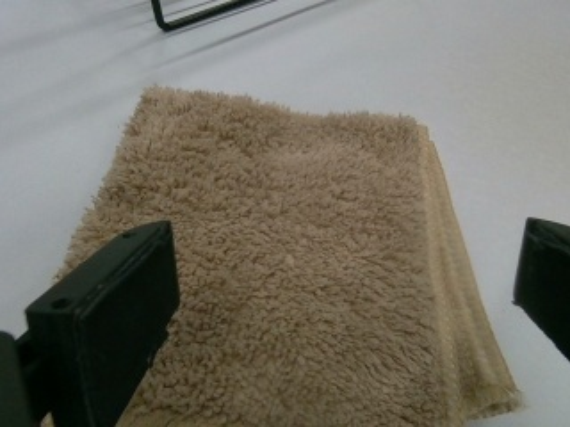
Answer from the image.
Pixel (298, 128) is 0.6 inches above the work surface.
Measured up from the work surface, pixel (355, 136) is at 0.6 inches.
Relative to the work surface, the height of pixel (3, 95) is 0.0 inches.
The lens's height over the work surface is 5.1 inches.
